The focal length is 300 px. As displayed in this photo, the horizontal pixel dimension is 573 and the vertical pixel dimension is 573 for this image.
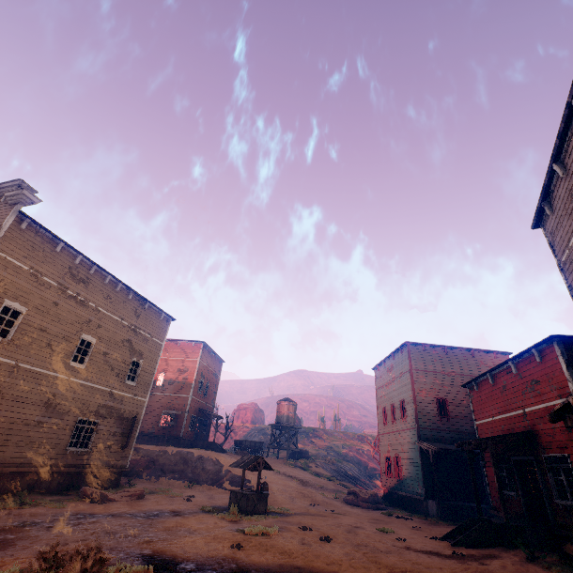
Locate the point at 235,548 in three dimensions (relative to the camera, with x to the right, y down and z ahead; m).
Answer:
(-1.45, 7.38, 8.43)

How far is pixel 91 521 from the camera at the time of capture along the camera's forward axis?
994cm

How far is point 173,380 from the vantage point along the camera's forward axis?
3354cm

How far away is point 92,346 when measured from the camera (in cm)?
1687

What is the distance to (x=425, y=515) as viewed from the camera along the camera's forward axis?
725 inches

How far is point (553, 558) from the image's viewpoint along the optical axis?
30.7ft

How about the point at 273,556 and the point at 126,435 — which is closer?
the point at 273,556

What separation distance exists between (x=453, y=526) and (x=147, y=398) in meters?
19.4

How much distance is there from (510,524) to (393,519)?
650 cm

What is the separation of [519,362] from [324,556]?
1118 centimetres

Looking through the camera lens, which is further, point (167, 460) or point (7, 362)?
point (167, 460)

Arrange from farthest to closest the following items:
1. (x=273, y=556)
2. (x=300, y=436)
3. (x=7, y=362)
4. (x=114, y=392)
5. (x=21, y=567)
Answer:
1. (x=300, y=436)
2. (x=114, y=392)
3. (x=7, y=362)
4. (x=273, y=556)
5. (x=21, y=567)

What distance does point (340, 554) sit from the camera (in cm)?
881

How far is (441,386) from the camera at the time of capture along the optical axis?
2216cm

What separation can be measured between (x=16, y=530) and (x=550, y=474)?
700 inches

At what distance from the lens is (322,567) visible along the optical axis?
7534 mm

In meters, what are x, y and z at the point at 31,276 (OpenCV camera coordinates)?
(-12.02, -0.44, 14.15)

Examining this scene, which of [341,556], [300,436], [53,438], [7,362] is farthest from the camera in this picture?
[300,436]

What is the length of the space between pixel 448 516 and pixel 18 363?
23.4 metres

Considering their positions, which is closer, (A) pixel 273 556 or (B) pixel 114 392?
(A) pixel 273 556

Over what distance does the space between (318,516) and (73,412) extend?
1355cm

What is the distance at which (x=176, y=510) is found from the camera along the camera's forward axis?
13.2m

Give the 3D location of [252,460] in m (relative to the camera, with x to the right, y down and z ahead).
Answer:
(-1.73, 8.77, 15.05)
